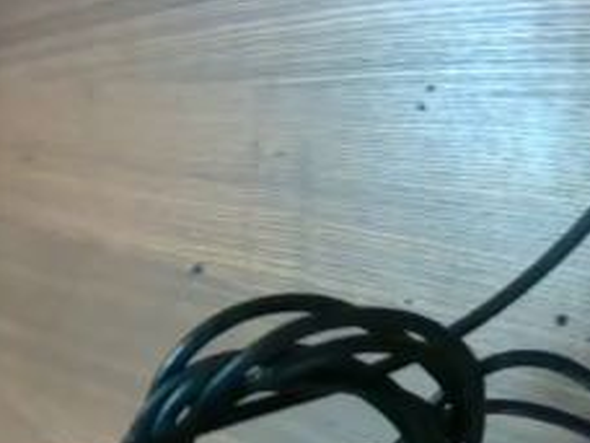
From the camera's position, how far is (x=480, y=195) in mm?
328

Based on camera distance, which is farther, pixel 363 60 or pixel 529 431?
pixel 363 60

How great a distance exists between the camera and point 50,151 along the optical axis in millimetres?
594

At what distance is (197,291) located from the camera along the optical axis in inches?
18.38

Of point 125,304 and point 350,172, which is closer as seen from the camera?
point 350,172

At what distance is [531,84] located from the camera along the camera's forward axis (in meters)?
0.311

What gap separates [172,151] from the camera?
487 millimetres

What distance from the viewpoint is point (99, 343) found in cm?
54.4

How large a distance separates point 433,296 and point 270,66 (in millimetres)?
150

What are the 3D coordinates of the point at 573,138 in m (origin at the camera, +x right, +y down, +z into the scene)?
(0.102, -0.030, 0.297)

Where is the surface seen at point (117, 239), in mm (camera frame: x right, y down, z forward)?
(-104, 12, 529)

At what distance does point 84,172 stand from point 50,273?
0.081 meters

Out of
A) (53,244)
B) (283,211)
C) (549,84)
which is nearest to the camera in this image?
(549,84)

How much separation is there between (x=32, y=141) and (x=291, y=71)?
0.268 meters

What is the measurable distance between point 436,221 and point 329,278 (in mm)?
67

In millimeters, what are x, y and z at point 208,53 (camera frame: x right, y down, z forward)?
(-44, -89, 463)

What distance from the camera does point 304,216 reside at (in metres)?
0.405

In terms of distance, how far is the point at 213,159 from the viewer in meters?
0.458

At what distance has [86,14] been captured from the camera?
1.836 feet

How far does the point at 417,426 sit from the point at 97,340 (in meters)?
0.367

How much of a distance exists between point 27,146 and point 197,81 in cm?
20.2

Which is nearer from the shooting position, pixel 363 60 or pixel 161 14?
pixel 363 60

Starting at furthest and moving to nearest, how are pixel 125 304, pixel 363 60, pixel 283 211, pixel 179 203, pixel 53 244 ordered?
pixel 53 244
pixel 125 304
pixel 179 203
pixel 283 211
pixel 363 60
